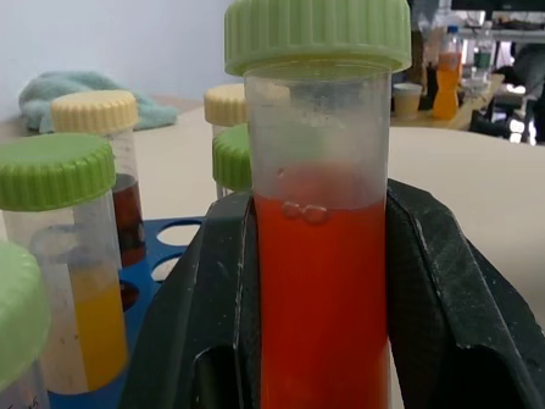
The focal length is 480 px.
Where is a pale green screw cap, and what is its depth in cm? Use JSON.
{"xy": [301, 21], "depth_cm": 7.2}
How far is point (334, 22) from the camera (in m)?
0.072
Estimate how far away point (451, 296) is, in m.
0.061
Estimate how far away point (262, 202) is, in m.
0.084
